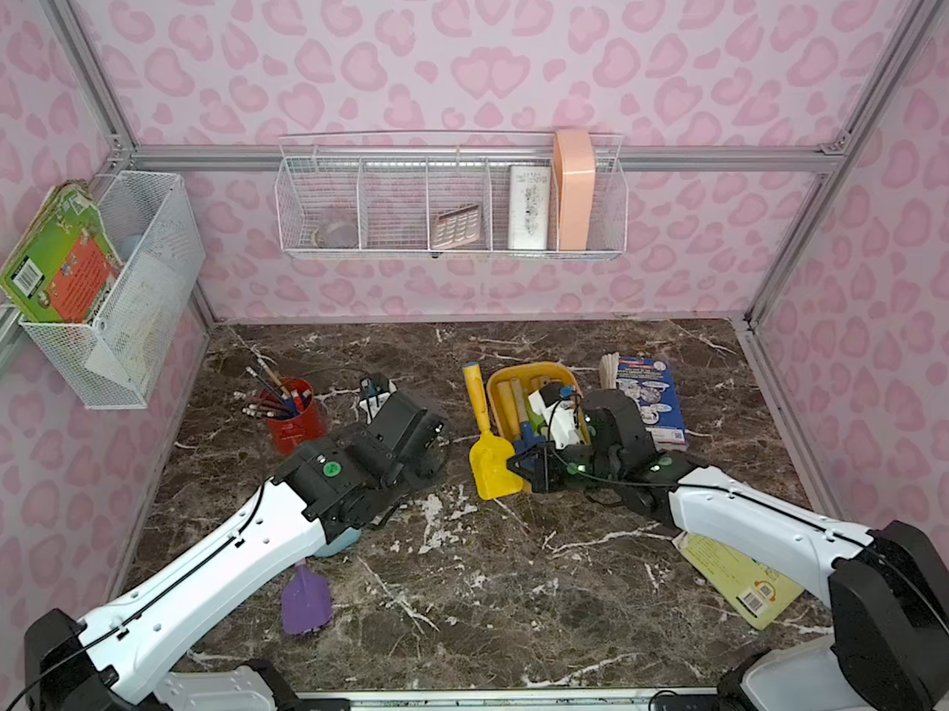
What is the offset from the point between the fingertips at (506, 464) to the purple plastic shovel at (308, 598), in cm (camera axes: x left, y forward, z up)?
29.7, 1.6, -20.4
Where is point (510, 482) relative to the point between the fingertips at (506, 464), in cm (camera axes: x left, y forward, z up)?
-0.6, 0.2, -2.6
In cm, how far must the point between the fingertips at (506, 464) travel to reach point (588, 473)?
14.5
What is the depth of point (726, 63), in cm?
88.3
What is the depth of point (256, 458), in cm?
102.6
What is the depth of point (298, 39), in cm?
85.5
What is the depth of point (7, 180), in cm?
73.2
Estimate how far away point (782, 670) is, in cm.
57.7
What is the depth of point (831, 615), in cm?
45.8
